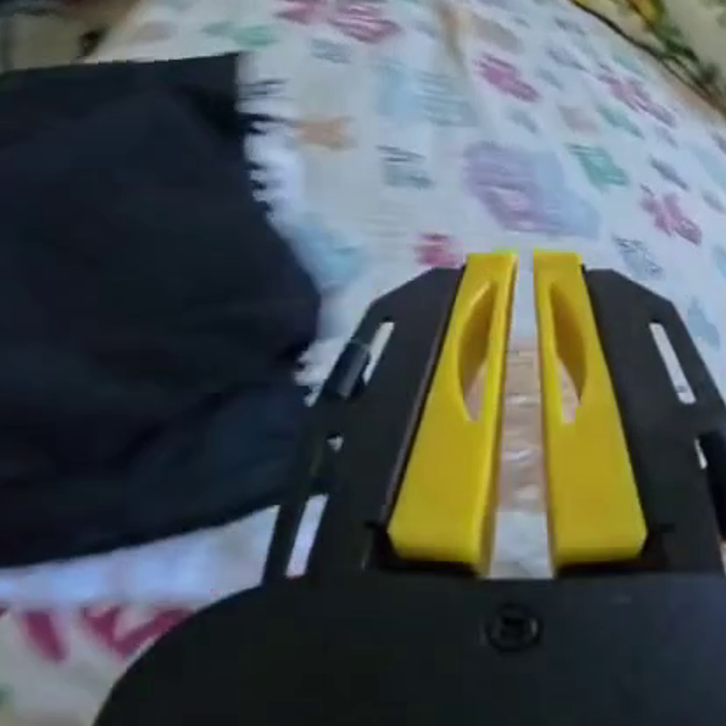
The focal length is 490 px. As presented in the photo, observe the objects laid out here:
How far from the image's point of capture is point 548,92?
2.141 ft

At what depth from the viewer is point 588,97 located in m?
0.684

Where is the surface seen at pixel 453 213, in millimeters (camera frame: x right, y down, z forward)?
(85, -146, 463)

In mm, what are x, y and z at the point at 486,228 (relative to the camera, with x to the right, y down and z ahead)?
(119, -131, 462)

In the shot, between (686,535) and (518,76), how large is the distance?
2.568 ft

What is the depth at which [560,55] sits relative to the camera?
0.757 metres

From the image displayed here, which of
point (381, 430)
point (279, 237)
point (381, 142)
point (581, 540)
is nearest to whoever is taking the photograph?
point (581, 540)

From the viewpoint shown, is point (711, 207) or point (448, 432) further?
point (711, 207)

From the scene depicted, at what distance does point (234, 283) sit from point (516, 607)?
267mm

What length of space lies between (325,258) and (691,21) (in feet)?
4.160

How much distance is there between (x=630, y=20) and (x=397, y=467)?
147.2 cm

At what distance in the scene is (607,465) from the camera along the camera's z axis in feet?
0.227

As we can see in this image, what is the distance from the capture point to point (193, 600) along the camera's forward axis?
0.251 meters

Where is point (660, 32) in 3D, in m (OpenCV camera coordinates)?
(0.770, -0.893, 0.955)

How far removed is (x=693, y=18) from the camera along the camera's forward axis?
86.5 cm

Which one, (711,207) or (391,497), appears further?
(711,207)

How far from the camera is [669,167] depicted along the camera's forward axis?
63.4 cm

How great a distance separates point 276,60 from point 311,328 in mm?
383

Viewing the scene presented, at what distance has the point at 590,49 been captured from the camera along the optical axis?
2.712 ft

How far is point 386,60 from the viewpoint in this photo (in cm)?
57.6

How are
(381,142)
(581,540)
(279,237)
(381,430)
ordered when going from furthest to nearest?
(381,142)
(279,237)
(381,430)
(581,540)

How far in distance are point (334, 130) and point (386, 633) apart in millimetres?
499
